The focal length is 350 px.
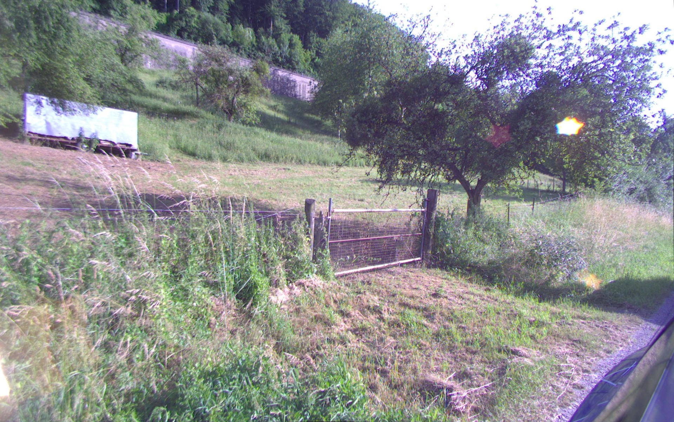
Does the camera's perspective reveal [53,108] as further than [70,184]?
Yes

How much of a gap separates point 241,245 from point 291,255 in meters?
0.76

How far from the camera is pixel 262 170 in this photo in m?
23.2

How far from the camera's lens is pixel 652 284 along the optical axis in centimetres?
655

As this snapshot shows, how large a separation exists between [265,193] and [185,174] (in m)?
5.07

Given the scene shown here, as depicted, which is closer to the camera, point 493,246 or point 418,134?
point 493,246

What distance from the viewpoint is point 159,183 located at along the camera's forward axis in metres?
14.0

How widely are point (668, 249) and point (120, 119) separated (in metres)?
24.8

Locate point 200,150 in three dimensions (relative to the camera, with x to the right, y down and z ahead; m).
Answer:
(-9.45, -3.89, 24.99)

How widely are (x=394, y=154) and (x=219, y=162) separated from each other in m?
16.9

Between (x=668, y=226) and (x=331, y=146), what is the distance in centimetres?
2531

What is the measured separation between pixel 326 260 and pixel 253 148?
22.1m

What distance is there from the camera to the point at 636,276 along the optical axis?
277 inches

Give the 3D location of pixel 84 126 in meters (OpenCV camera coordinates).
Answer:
(-12.92, -4.00, 18.14)

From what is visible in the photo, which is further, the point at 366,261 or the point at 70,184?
the point at 70,184

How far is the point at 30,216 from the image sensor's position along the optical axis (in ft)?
24.6

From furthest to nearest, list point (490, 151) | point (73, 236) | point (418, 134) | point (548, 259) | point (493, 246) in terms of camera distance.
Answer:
point (418, 134)
point (490, 151)
point (493, 246)
point (548, 259)
point (73, 236)

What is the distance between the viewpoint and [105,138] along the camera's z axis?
18.8 m

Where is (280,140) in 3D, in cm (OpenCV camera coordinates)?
(-480, -587, 3224)

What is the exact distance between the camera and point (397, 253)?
24.3 ft

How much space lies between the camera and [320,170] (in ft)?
89.8

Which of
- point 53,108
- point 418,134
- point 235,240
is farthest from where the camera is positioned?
point 53,108

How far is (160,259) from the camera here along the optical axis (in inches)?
157
